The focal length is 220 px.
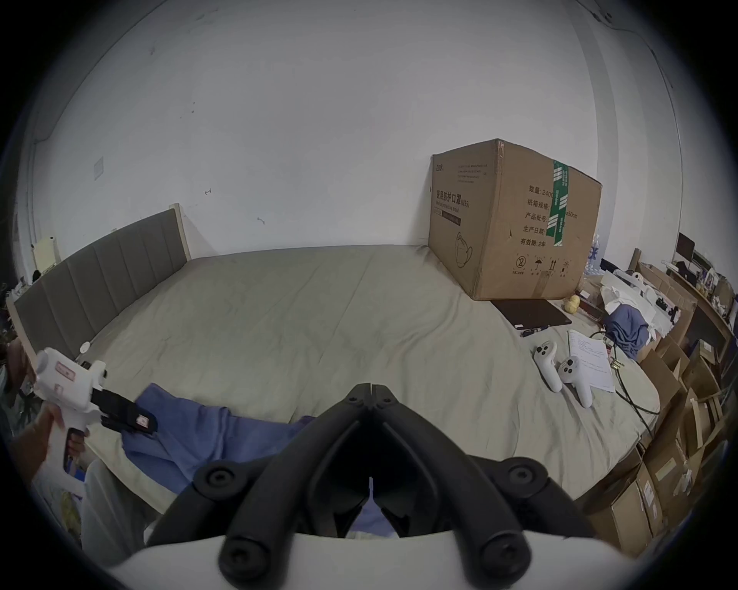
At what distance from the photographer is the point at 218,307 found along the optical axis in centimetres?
59.8

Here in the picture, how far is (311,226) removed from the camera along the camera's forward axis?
1100mm

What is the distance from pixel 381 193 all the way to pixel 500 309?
31.04 inches

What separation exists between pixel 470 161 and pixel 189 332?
101.6cm

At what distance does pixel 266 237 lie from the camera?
111.2cm

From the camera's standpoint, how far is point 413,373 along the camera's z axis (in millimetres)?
399

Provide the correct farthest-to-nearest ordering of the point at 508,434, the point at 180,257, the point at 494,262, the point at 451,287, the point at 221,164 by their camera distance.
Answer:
the point at 180,257
the point at 221,164
the point at 451,287
the point at 494,262
the point at 508,434

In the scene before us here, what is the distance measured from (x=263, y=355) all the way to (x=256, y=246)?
91.3 cm

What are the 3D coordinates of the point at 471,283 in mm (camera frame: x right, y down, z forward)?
(335, -40, 666)

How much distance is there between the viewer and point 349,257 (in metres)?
0.969

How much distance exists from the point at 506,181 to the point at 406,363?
53.8 cm

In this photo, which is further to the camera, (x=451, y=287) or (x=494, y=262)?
(x=451, y=287)

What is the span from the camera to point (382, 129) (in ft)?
2.830

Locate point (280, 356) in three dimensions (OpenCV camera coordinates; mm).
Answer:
(-189, 131, 432)

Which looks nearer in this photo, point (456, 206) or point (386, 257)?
point (456, 206)

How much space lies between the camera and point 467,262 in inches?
27.17

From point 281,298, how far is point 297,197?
2.116 feet

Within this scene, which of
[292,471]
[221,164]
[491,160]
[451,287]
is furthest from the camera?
[221,164]

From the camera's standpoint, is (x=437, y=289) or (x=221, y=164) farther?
(x=221, y=164)

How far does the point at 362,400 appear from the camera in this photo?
9.1cm

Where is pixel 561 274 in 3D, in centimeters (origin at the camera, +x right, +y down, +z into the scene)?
(71.4, -7.6, 60.1)

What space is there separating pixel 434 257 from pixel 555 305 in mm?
579

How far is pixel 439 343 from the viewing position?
0.472 metres
